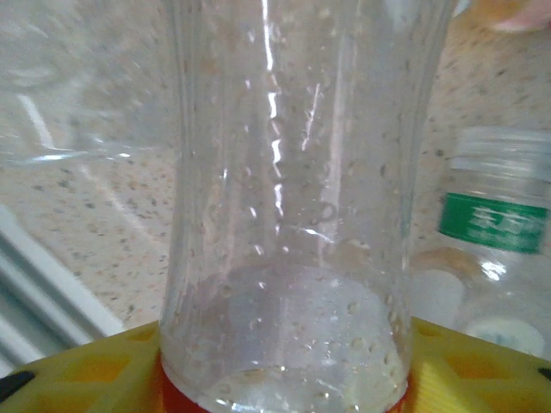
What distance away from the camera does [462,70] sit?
165 mm

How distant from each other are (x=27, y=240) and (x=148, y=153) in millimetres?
78

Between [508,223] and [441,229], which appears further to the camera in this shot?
[441,229]

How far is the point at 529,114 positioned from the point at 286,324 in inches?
7.09

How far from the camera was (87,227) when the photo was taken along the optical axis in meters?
0.170

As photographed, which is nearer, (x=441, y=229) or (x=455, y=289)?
(x=441, y=229)

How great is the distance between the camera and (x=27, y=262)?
6.88 inches

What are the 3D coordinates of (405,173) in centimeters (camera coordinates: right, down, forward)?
(6.6, -1.9, 17.2)

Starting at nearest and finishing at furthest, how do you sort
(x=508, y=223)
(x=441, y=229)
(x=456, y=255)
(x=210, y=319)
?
1. (x=210, y=319)
2. (x=508, y=223)
3. (x=441, y=229)
4. (x=456, y=255)

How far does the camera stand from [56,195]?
0.167 metres

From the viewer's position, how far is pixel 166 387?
0.071m

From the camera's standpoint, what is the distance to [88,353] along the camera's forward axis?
0.071 meters

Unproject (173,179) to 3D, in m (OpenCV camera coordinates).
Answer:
(-0.051, -0.015, 0.167)

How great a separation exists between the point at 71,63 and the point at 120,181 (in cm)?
5.9

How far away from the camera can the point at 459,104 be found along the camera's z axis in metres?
0.168

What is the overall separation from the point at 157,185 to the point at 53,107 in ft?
0.197

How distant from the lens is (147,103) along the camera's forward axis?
16.1cm
